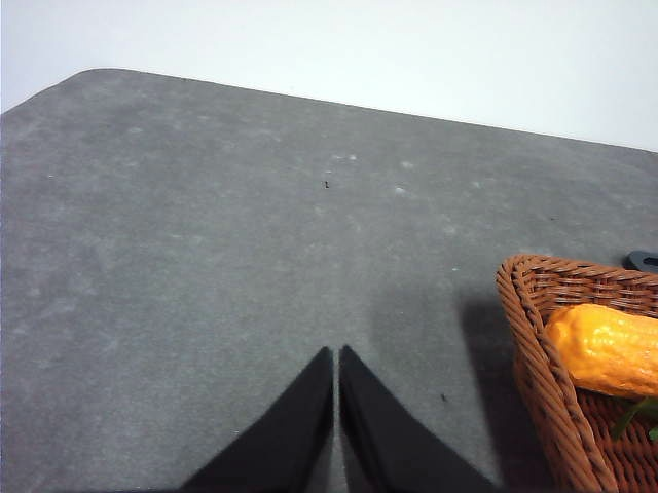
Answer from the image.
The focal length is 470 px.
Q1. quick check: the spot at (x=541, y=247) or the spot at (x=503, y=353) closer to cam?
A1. the spot at (x=503, y=353)

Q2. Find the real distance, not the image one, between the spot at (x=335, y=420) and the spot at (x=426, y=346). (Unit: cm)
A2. 15.4 centimeters

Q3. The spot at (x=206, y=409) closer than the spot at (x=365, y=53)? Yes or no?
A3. yes

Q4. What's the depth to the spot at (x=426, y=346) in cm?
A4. 30.7 centimeters

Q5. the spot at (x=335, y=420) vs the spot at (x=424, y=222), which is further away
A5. the spot at (x=424, y=222)

